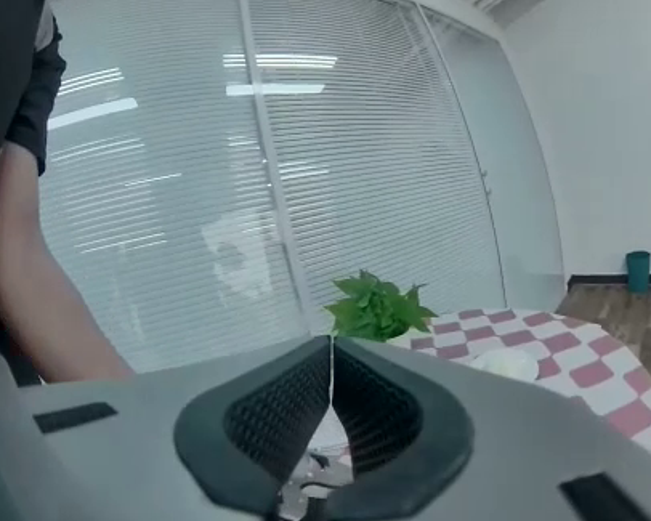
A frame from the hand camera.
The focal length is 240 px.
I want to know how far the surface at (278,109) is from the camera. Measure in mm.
745 millimetres
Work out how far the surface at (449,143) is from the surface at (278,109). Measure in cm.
85 centimetres
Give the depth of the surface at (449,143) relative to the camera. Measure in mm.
1036 millimetres
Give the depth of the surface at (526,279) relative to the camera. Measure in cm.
131 centimetres
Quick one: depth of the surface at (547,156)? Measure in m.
1.47 metres
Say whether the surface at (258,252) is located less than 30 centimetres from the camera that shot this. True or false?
false
